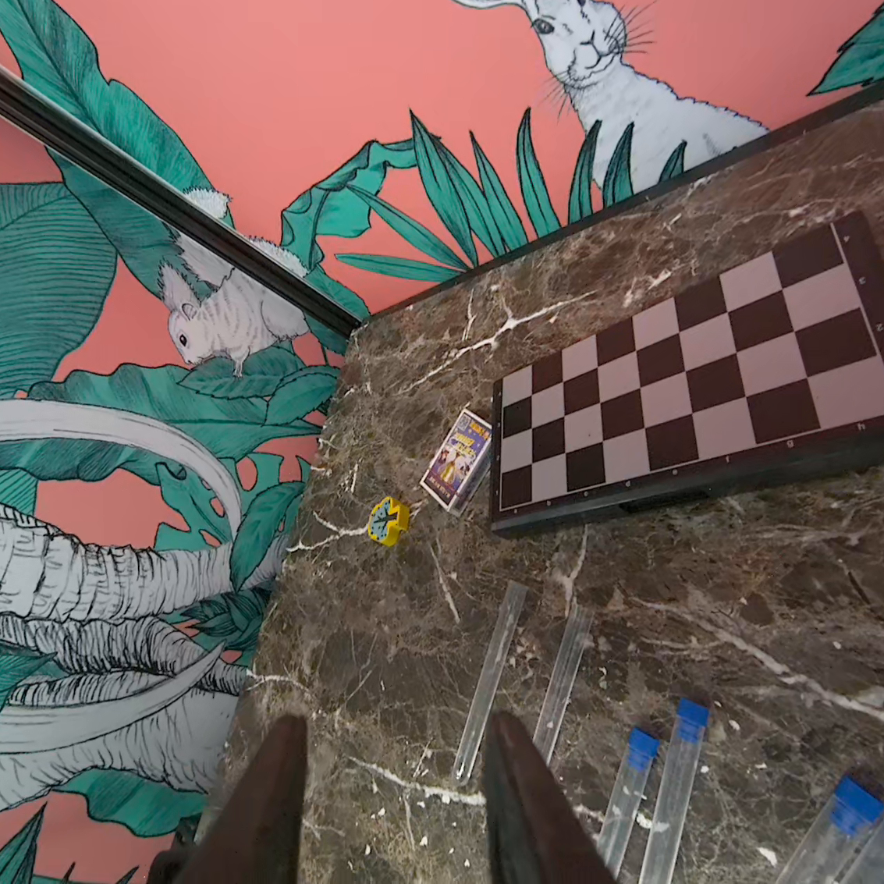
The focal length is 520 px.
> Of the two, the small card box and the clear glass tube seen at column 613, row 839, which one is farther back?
small card box
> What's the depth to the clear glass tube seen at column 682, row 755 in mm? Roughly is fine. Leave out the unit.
305
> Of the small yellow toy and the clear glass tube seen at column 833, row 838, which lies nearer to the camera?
clear glass tube
